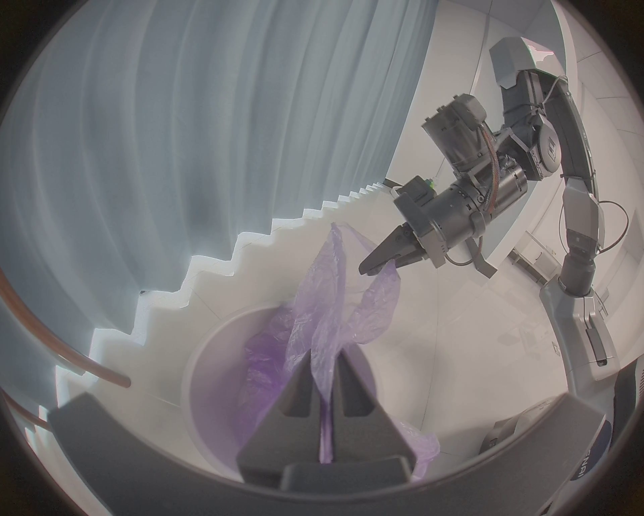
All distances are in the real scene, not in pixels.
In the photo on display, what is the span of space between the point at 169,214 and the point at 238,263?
297mm

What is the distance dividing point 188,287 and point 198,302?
0.08 meters

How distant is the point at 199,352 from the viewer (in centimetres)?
15.9

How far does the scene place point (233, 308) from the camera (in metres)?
0.46

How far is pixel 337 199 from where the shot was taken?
1.17m

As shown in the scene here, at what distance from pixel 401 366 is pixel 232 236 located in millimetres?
670

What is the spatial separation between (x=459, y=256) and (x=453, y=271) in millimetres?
272

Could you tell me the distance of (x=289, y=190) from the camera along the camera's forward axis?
714mm

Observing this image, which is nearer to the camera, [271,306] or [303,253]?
[271,306]

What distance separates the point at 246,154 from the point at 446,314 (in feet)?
3.17

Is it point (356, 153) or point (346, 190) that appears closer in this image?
point (356, 153)

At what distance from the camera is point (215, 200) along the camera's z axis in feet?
1.35

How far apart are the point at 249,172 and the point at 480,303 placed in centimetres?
122.8

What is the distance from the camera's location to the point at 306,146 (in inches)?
24.76

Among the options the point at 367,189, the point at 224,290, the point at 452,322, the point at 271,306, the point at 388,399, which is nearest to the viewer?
the point at 271,306

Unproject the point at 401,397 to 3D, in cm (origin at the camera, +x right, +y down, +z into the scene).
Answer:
(21.1, 36.7, 35.9)

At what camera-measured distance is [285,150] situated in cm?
56.7

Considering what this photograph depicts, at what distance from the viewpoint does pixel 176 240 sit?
0.39m

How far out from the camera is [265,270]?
23.78 inches

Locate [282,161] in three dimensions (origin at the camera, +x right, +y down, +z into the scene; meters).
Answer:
(-0.147, -0.361, 0.588)

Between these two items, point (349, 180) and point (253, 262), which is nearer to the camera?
point (253, 262)

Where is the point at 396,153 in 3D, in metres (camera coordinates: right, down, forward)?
(0.849, -1.194, 1.693)

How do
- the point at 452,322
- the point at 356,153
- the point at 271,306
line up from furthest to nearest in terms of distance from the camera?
the point at 356,153, the point at 452,322, the point at 271,306
